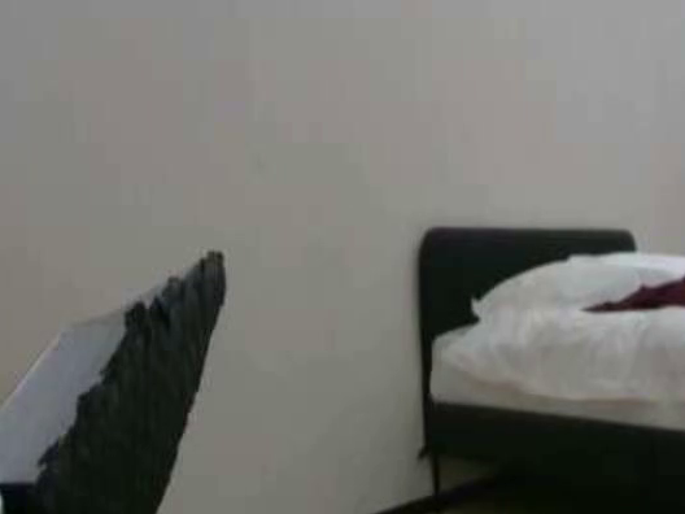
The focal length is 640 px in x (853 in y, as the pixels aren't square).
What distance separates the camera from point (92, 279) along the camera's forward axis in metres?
1.819

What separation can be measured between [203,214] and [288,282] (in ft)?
1.026

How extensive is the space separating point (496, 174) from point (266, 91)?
3.329 feet

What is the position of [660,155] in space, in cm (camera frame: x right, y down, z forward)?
(172.0, -41.7, 323.7)

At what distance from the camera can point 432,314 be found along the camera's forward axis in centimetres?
236.7

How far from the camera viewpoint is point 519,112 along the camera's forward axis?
2688 mm

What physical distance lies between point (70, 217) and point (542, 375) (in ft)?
4.457

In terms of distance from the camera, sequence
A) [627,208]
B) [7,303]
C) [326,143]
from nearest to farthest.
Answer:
1. [7,303]
2. [326,143]
3. [627,208]

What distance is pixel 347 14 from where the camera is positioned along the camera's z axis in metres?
2.275

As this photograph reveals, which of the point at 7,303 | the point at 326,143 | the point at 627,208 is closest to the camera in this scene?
the point at 7,303

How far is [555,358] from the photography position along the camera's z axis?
5.956ft

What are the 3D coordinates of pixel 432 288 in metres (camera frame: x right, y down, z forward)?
(0.344, 0.089, 2.367)

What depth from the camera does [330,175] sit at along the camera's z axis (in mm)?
2203

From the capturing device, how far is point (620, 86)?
3.076 meters

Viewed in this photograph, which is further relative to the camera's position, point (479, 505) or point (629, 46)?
point (629, 46)

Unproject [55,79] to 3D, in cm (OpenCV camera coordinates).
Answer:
(-74.6, -34.9, 180.7)

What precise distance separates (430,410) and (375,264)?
1.509 ft

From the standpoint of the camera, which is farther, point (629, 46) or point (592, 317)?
point (629, 46)

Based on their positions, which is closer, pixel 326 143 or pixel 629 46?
pixel 326 143

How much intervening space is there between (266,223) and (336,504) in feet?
2.411

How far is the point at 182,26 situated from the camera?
6.502 ft

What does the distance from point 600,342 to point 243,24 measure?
1.313m

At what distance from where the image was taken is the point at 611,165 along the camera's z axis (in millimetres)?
3003
